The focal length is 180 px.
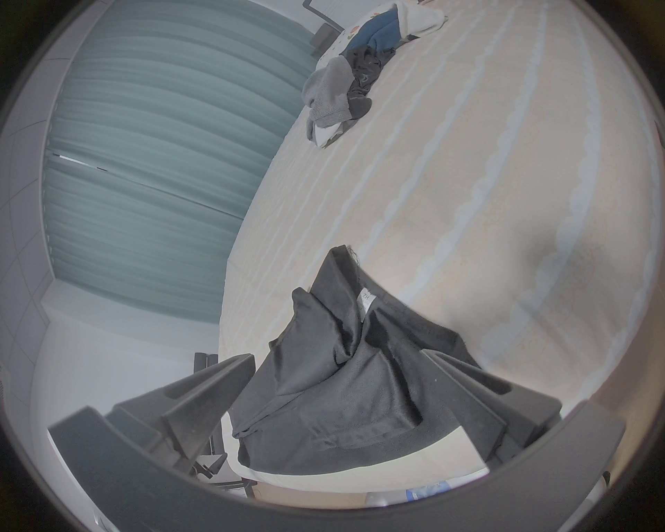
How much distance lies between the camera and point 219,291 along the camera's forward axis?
192.9 cm

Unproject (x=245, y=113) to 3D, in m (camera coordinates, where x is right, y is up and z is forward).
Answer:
(-0.663, 1.155, 1.021)

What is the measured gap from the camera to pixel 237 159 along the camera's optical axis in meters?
1.213

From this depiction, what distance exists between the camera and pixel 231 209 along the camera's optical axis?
143.6 centimetres

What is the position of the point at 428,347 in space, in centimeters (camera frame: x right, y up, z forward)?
(7.1, -6.0, 11.6)

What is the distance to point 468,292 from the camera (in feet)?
0.360

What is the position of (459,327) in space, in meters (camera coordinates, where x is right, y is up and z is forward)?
(0.091, -0.044, 0.108)

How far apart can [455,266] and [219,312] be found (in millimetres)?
2652

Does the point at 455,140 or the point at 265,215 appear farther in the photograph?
the point at 265,215

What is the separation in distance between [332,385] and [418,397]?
0.092 metres

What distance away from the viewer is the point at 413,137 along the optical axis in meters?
0.185

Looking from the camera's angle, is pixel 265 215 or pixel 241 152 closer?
pixel 265 215

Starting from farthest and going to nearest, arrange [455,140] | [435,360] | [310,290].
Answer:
[310,290] → [455,140] → [435,360]

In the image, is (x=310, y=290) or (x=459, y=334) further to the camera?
(x=310, y=290)

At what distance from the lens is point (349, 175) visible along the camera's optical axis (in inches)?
10.68

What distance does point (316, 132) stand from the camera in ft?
1.199

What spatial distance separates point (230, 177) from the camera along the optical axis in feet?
4.178

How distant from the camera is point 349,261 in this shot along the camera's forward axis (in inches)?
8.50

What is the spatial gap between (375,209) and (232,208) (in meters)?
1.611

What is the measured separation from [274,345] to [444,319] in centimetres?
25.4

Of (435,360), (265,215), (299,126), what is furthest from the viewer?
(299,126)

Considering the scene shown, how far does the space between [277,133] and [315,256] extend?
1.452 meters

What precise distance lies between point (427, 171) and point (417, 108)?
127mm
